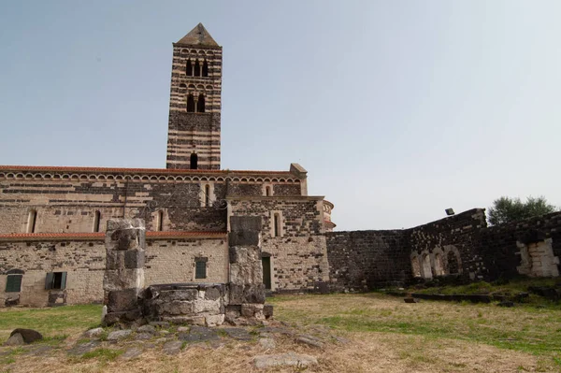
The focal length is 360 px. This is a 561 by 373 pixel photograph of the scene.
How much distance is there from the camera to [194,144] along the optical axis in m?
29.1

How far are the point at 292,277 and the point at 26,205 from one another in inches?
629

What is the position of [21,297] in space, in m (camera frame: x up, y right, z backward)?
(-5.28, -12.26, -16.92)

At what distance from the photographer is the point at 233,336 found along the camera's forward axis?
6641mm

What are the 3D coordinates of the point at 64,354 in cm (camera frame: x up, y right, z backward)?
(-267, -342, -567)

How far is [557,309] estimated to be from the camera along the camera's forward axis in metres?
10.1

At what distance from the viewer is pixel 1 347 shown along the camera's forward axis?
21.5 feet

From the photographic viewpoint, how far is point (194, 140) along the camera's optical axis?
2925 cm

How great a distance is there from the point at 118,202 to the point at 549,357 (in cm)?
2170

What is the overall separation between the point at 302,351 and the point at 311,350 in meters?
0.18

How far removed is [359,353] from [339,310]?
6.84 meters

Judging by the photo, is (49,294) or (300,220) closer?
(49,294)

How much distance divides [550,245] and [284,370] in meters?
13.0

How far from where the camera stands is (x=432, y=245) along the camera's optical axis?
19.8 m

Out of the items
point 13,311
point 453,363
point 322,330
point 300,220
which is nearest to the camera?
point 453,363

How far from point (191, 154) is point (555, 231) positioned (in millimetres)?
23795

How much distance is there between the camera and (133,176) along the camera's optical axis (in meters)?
22.5

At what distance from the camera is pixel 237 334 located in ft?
22.2

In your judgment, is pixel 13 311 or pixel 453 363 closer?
pixel 453 363

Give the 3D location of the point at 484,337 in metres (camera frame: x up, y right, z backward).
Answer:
(-2.91, 3.93, -6.86)

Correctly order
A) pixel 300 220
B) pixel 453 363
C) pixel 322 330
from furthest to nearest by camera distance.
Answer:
pixel 300 220 > pixel 322 330 > pixel 453 363

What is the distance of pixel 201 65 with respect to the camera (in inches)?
1262
